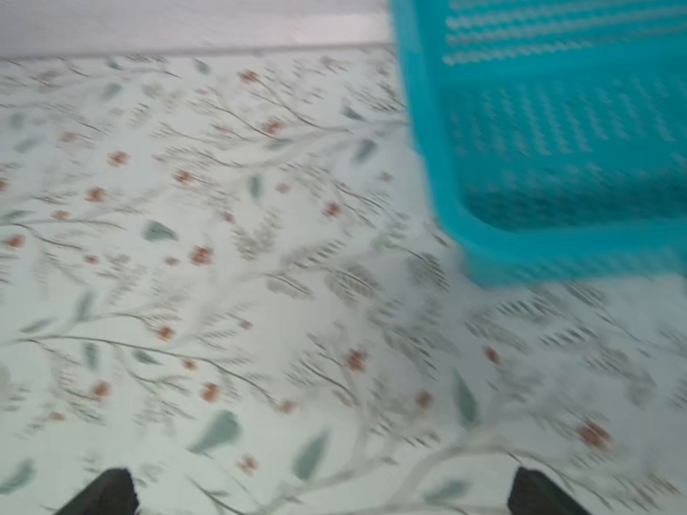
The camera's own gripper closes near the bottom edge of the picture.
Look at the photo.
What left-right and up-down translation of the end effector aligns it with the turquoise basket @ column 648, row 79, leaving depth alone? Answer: Needs 0.272 m right and 0.071 m up to point at the turquoise basket.
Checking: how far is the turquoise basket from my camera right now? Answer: About 0.326 m from the camera.
